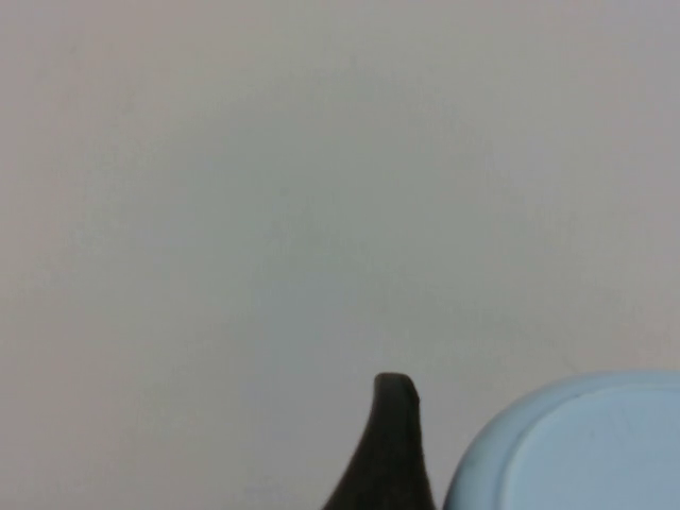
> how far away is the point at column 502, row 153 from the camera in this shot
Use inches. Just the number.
14.1
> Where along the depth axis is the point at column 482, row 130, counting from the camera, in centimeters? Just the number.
36.0
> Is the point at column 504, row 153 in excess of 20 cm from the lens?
Yes
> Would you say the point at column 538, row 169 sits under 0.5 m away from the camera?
Yes
